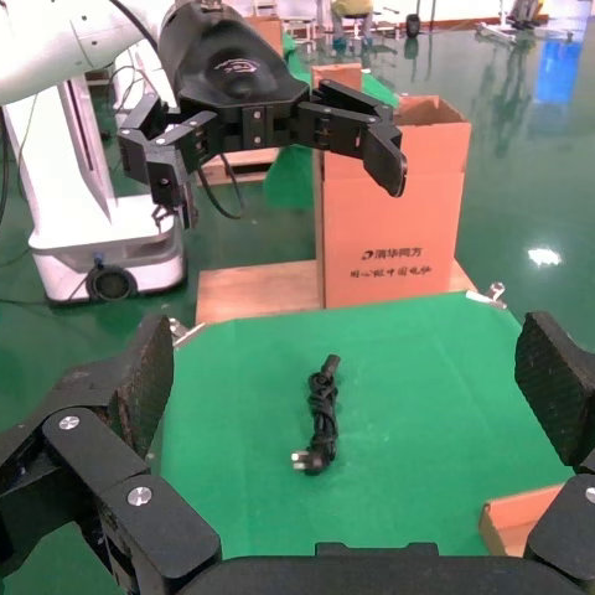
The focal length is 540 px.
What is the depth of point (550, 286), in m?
2.163
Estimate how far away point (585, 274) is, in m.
2.223
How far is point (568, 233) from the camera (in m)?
2.484
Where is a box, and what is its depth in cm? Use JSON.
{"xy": [384, 234], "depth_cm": 162.9}
